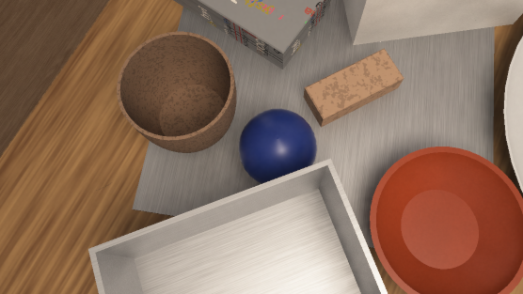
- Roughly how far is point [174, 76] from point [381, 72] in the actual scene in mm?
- 122 millimeters
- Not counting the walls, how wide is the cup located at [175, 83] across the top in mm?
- 55 millimeters
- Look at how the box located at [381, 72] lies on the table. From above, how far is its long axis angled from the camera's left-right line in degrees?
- 27°
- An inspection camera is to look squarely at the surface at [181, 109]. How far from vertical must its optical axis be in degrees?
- 0°
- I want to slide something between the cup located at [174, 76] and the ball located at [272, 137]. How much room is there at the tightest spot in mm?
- 8 millimeters
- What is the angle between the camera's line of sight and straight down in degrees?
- 15°
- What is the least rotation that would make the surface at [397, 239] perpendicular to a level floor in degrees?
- 49°
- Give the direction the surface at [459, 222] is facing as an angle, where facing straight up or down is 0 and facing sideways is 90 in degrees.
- 0°
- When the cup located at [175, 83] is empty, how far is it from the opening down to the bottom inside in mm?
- 52 millimeters
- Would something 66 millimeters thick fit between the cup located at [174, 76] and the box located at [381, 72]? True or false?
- false
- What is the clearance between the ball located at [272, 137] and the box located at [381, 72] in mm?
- 10 millimeters
